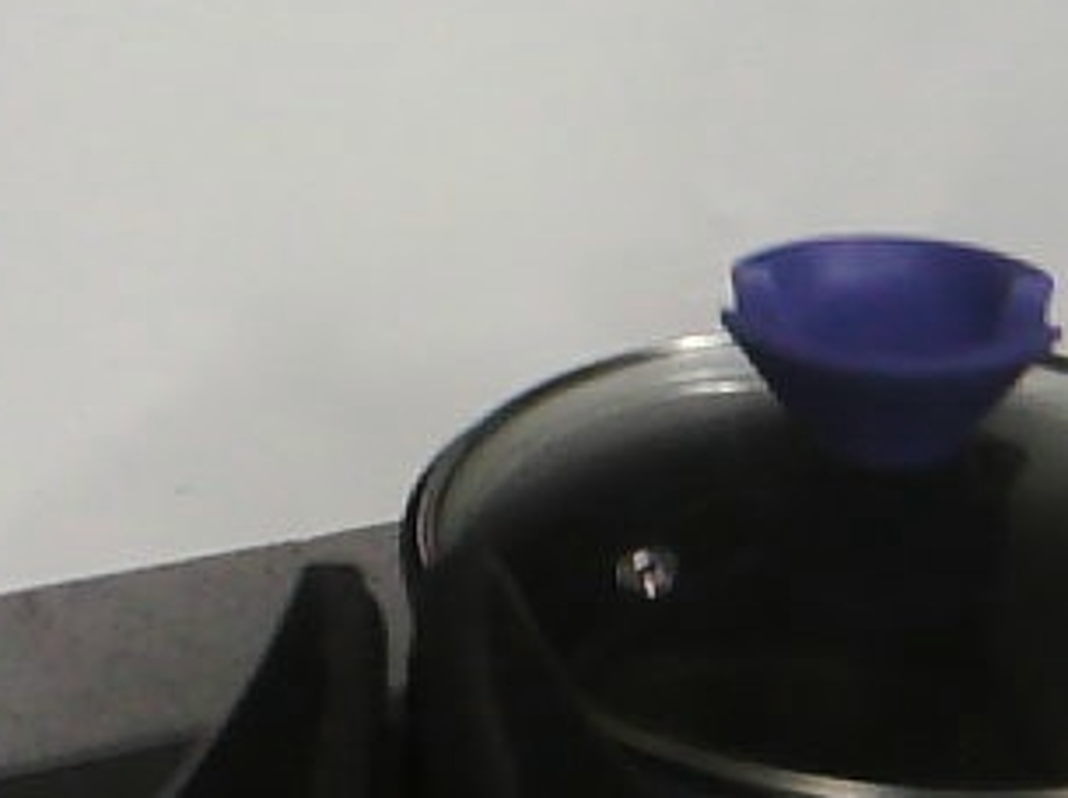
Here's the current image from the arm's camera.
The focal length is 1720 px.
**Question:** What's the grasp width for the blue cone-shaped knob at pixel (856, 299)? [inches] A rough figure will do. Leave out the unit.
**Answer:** 2

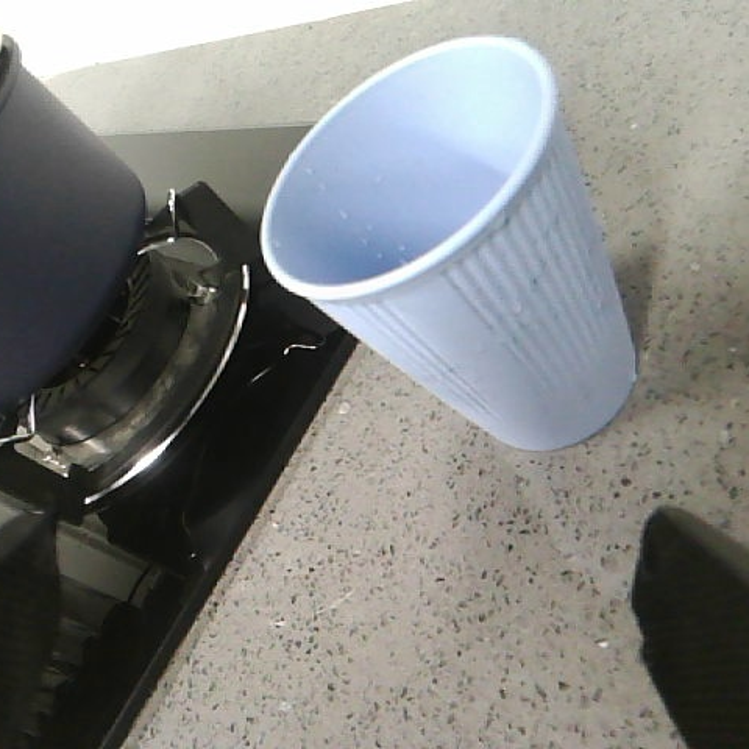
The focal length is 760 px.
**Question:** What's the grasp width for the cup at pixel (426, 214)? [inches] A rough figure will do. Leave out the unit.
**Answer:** 3

